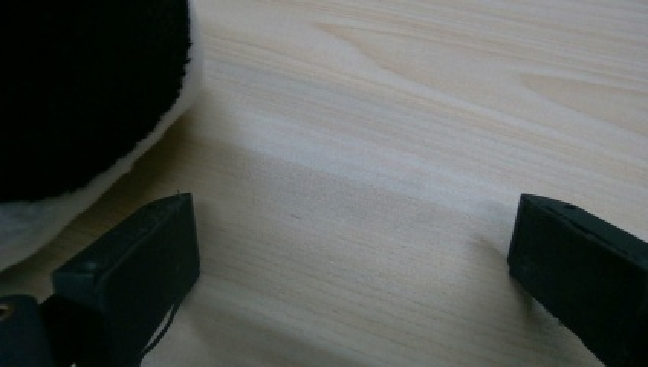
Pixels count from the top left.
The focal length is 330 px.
What is the Euclidean distance between pixel x=300, y=228 and pixel x=631, y=57, in centimetres? 15
At what distance from the camera does pixel x=152, y=168 appear, in centimetres? 11
If I'm looking through this camera, how far away is pixel x=300, y=228, in centimetres? 10
Say which is nearer to the lens: pixel x=226, y=161 or pixel x=257, y=51. pixel x=226, y=161
ok so pixel x=311, y=58 and pixel x=289, y=191, which one is further away from the camera in this shot pixel x=311, y=58
Where along the depth axis is pixel x=631, y=57, counting from the camera, in centimetres? 13
How far off is pixel x=311, y=58 from pixel x=152, y=168, in centimetres? 7
